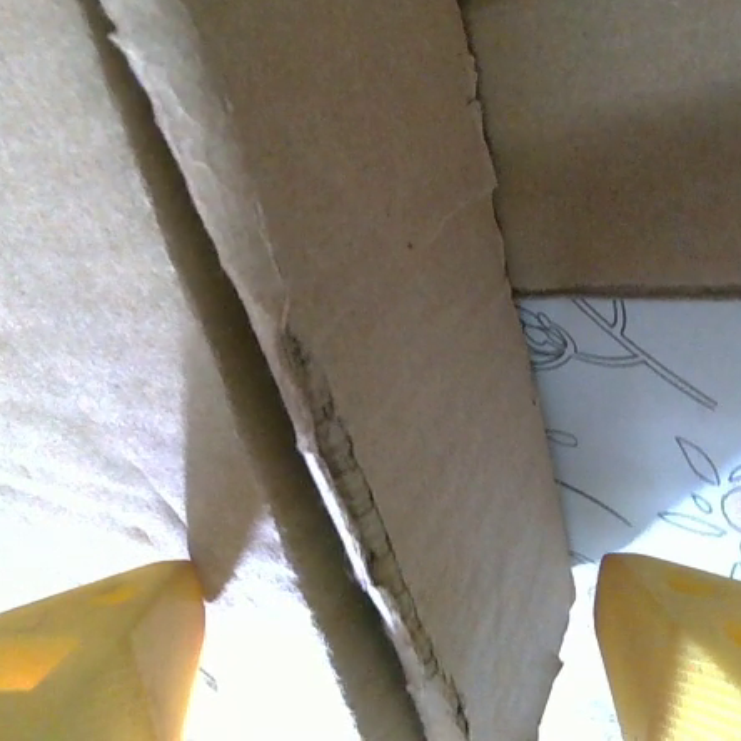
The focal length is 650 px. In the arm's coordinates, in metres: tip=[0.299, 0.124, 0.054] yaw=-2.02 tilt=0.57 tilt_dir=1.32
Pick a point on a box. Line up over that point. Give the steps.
Box: pixel (144, 157)
Where the gripper would land: (400, 588)
Offset right in the picture ≈ -0.021 m
Offset up in the picture ≈ 0.062 m
Picture right, in the arm's axes = (cos(yaw), sin(yaw)) = (cos(-2.02), sin(-2.02)) = (-0.434, -0.901)
Picture up, in the arm's axes = (-sin(yaw), cos(yaw)) = (0.901, -0.434)
Move = offset right * picture right + offset up * picture up = -0.021 * (-0.434, -0.901) + 0.062 * (0.901, -0.434) = (0.065, -0.008) m
New position = tip + move = (0.299, 0.124) + (0.065, -0.008) = (0.364, 0.116) m
Distance to move = sqrt(0.065^2 + (-0.008)^2) = 0.065 m
Lined up already (within 0.02 m)? 0.065 >= 0.02, so no
